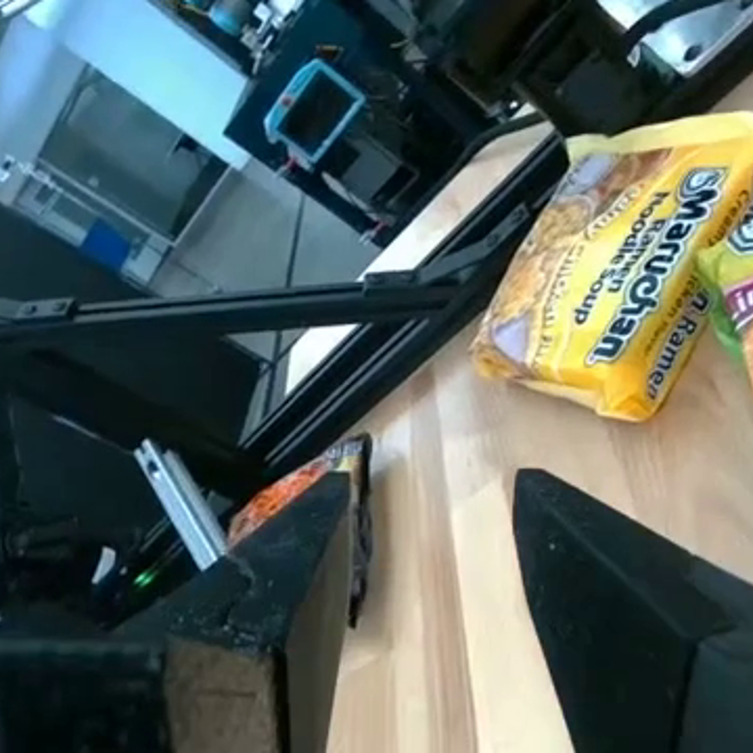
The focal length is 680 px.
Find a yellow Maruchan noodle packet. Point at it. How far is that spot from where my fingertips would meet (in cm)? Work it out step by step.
Where the fingertips would meet: pixel (429, 496), depth ≈ 10.9 cm
Yellow Maruchan noodle packet: pixel (597, 312), depth ≈ 27.8 cm
Forward = object depth - fingertip depth = 27.8 - 10.9 = 16.9 cm
Right of the fingertips ≈ 8.6 cm
Down from the fingertips ≈ -4.7 cm
Straight-line distance = sqrt(forward^2 + right^2 + down^2) = sqrt(16.9^2 + 8.6^2 + (-4.7)^2) = 19.5 cm
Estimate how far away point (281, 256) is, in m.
3.840
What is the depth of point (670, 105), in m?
0.336
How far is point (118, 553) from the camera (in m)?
0.652
